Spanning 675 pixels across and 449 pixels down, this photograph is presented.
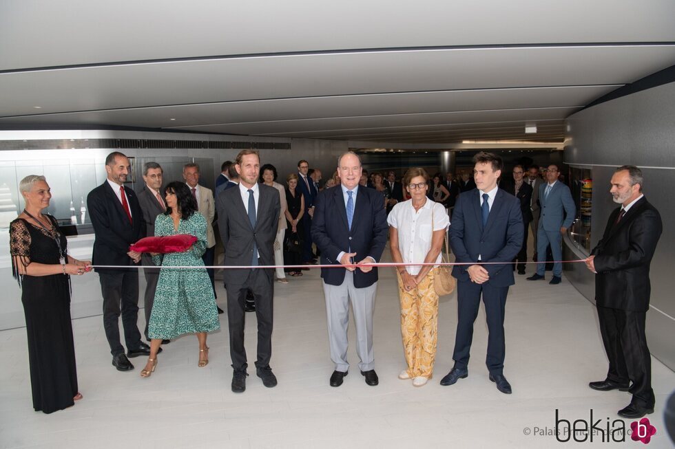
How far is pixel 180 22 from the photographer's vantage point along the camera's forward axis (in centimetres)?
296

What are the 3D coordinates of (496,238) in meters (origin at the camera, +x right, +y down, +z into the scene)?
(1.28, 0.12, 4.17)

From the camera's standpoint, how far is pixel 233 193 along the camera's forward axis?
4.36m

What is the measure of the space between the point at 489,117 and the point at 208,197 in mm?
5370

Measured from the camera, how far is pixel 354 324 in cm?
621

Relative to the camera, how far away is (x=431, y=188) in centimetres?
1695

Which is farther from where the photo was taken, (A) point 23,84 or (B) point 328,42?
(A) point 23,84

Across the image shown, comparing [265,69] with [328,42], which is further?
[265,69]

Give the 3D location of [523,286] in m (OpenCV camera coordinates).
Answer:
(2.90, 0.96, 8.03)

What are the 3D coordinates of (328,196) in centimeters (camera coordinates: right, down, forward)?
(-8, -23, 437)

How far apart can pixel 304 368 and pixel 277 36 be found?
9.92 feet

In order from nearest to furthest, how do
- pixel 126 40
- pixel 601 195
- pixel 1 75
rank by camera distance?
pixel 126 40, pixel 1 75, pixel 601 195

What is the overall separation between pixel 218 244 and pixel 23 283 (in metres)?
6.03

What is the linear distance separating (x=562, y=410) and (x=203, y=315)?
319 cm

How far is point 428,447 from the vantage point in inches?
136

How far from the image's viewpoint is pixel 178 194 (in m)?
4.70

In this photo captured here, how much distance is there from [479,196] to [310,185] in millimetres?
5858

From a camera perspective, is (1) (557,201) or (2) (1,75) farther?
(1) (557,201)

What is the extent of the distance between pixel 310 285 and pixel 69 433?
4.85m

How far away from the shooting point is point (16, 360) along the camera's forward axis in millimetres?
5371

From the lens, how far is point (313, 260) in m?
10.7

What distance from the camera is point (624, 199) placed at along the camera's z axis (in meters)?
3.87

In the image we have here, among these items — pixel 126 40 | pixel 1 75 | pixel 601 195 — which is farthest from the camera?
pixel 601 195
